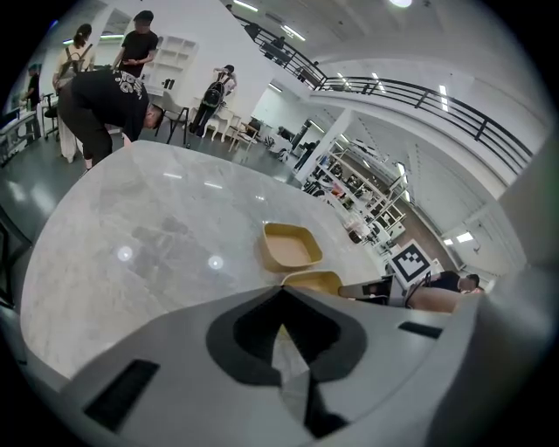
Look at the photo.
- For this image, determine the depth of the point at (359, 193). In meters, please.
- Approximately 2.92 m.
- From the camera, how far is the point at (260, 121)? In meters, please.
- 3.75 m.
- What distance is the point at (201, 128) from the camera at? In meters, please.
- 2.07 m or so.
- 2 m — is the point at (282, 168) closer than that to the camera?
- Nope.
- What distance is the point at (242, 106) from the camera at? In meters, please.
- Roughly 2.34 m.
- I'd like to know which is nearer the camera: the point at (253, 106) or the point at (254, 263).
- Pretty sure it's the point at (254, 263).
